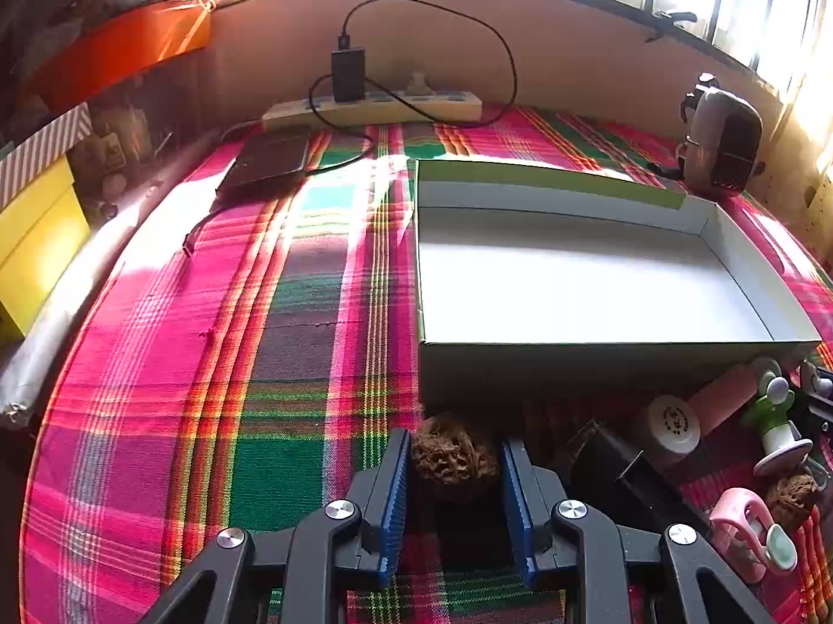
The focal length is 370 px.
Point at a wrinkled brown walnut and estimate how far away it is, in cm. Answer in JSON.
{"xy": [451, 453], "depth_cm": 10.7}
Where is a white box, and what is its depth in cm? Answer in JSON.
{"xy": [558, 281], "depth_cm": 19.2}
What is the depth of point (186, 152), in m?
0.331
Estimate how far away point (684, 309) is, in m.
0.190
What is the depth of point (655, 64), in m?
0.394
